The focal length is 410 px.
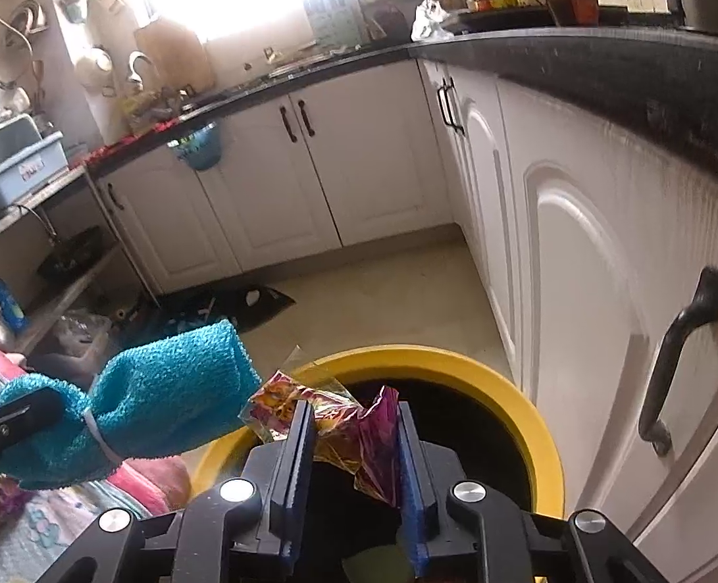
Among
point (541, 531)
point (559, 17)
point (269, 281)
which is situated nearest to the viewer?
point (541, 531)

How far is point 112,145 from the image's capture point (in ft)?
4.126

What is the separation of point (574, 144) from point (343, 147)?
1085mm

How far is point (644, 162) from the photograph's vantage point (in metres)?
0.159

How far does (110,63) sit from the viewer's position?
4.583 feet

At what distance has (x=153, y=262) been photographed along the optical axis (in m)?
1.516

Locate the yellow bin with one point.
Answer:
(543,435)

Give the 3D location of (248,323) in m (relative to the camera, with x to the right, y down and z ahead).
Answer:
(-0.394, 0.111, 1.401)

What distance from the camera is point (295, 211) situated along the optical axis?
1.389 metres

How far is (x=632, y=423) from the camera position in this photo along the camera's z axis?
0.226m

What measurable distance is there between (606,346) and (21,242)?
187.4 cm

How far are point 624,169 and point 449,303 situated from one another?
3.317ft

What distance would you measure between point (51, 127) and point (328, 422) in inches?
64.56

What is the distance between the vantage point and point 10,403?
130 millimetres

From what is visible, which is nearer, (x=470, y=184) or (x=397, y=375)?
(x=397, y=375)

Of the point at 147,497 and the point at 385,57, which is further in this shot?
the point at 385,57

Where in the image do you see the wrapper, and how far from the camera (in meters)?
[349,425], 0.116 meters

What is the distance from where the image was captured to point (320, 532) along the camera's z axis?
1.208 feet

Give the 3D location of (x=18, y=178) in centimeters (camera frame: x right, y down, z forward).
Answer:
(-115.4, -40.9, 97.3)
